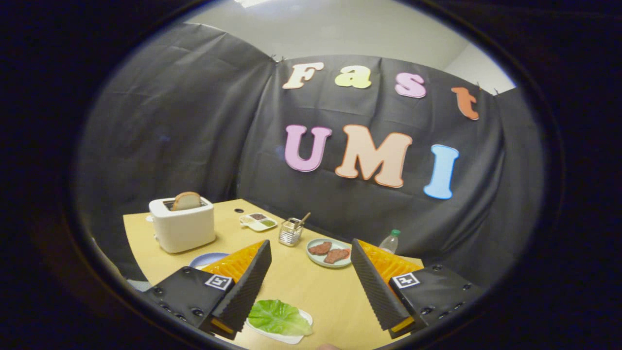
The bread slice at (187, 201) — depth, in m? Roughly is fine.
~0.36m
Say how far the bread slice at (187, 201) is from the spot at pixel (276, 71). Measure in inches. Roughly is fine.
~50in
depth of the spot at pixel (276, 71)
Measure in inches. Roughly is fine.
~38in
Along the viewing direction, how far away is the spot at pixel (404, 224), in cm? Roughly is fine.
~69cm
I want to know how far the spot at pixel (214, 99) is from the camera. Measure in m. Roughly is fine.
~0.72m
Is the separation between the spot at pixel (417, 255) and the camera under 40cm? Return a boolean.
False
